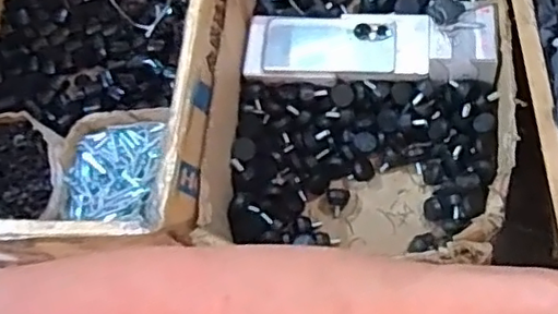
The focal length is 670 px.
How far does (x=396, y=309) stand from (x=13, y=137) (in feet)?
2.082

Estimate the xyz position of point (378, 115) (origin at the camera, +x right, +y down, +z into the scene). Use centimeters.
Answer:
(12.2, -5.1, 81.5)

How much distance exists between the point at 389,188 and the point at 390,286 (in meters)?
0.459

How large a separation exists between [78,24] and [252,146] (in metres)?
0.326

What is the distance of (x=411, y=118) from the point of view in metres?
0.798

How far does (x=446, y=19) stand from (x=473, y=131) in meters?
0.140

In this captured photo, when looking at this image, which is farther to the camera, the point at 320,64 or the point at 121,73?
the point at 121,73

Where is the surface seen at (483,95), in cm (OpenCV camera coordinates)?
(24.6, -7.3, 77.8)

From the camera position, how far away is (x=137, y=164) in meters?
0.835

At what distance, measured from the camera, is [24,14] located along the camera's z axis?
3.181 ft

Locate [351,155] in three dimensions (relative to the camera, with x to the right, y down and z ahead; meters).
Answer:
(0.091, -0.002, 0.832)

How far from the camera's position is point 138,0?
960 mm

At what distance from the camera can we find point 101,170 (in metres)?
0.832

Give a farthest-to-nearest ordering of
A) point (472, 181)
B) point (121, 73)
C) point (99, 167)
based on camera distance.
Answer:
point (121, 73)
point (99, 167)
point (472, 181)

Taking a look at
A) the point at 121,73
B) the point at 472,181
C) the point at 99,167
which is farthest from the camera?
the point at 121,73

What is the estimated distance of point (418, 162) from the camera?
807 millimetres

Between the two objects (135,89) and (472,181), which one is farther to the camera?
(135,89)

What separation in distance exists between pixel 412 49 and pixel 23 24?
0.525 metres

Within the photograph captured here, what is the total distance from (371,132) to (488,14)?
7.96 inches

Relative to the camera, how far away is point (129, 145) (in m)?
0.843

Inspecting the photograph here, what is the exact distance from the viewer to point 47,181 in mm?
852

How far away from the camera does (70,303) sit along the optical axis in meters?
0.354

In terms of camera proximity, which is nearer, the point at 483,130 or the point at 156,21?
the point at 483,130
